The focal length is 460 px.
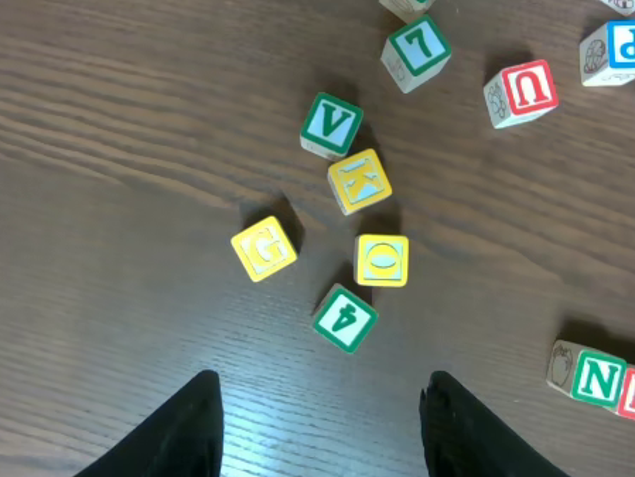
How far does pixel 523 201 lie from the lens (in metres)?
0.304

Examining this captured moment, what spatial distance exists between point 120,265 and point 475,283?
23.3 cm

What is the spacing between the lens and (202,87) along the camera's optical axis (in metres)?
0.304

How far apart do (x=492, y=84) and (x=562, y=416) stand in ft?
0.727

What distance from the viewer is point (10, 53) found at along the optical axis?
30.3cm

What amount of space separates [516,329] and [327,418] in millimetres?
138

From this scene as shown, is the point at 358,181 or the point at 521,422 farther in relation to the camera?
the point at 521,422

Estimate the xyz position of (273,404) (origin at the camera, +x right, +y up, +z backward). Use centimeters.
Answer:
(-2.8, -10.8, -29.9)

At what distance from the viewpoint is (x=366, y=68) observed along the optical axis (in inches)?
12.01

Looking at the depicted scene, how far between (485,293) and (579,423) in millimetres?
106

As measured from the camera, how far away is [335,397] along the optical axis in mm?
300

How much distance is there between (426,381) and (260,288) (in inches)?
4.89

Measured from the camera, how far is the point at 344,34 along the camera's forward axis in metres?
0.305

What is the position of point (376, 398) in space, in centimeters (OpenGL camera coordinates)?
(3.9, -10.4, -30.0)

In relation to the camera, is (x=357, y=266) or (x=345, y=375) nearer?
(x=357, y=266)

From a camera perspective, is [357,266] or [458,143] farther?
[458,143]

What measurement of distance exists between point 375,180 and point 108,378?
213mm

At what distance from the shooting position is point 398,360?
0.987 feet

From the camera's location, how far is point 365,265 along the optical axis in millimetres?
272

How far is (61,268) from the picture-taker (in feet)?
0.983

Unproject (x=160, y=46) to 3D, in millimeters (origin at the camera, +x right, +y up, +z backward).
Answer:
(-105, 128, -304)
